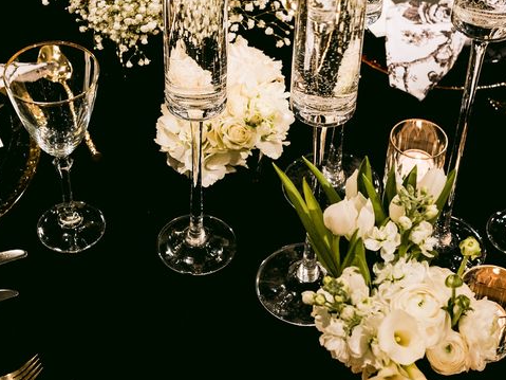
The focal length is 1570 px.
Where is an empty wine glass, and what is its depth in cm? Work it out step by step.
Position in the image: (57, 128)
Endpoints: (45, 42), (74, 252)
Apparent span = √((74 − 45)² + (252 − 42)²) = 212 px
Physical span ≈ 19.4 cm
Depth = focal length × physical span ÷ apparent span = 1570 × 19.4 ÷ 212 = 143.7 cm
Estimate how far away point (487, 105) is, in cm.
156.8
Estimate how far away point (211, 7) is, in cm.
128.1
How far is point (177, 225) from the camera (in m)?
1.454
